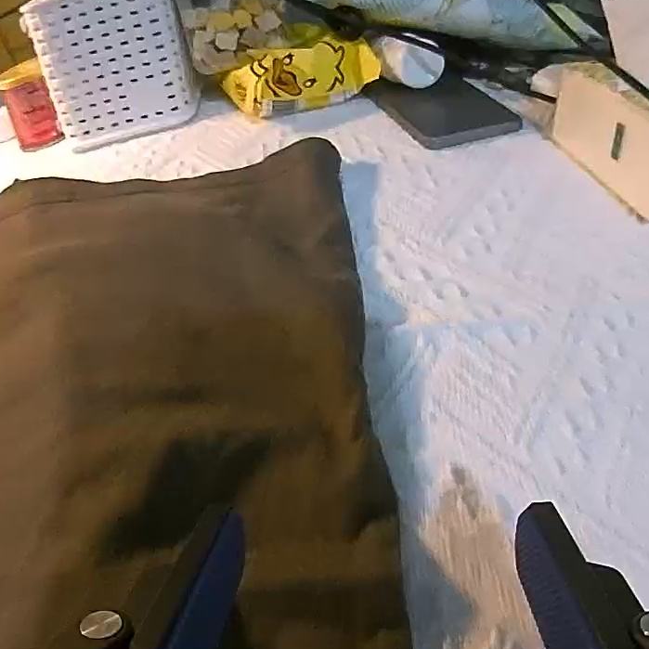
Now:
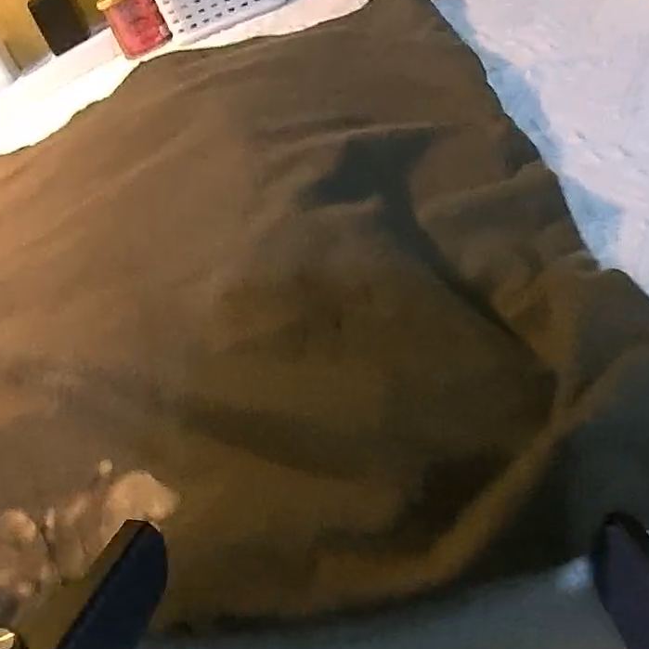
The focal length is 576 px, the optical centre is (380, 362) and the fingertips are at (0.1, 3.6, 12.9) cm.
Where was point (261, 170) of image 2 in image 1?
[71, 455]
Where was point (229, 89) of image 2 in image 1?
[73, 285]
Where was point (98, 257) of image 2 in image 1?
out of view
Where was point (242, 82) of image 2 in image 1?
[89, 276]
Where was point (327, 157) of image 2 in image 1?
[143, 465]
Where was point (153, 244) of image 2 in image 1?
out of view
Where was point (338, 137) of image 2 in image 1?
[164, 427]
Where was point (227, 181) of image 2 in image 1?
[37, 461]
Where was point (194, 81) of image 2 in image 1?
[45, 250]
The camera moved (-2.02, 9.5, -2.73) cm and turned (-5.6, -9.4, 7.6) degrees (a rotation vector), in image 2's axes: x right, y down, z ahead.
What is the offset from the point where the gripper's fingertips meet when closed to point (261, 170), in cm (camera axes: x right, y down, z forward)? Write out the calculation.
Match in image 1: (71, 455)
Lens distortion: too large to triangulate
Depth ≈ 20.3 cm
Right of the camera ≈ -4.4 cm
Down from the camera ≈ -7.1 cm
From the fingertips = (right, down, depth) − fingertips = (-4.4, -7.1, 20.3) − (0.1, 3.6, 12.9) = (-4.5, -10.7, 7.4) cm
Would the fingertips close on that exact spot? no
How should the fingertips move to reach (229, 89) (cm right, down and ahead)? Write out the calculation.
Match in image 1: (73, 285)
Lens distortion: too large to triangulate
Depth ≈ 25.2 cm
Right of the camera ≈ -7.3 cm
Down from the camera ≈ -13.3 cm
From the fingertips = (right, down, depth) − fingertips = (-7.3, -13.3, 25.2) − (0.1, 3.6, 12.9) = (-7.4, -16.9, 12.3) cm
Would the fingertips close on that exact spot? no
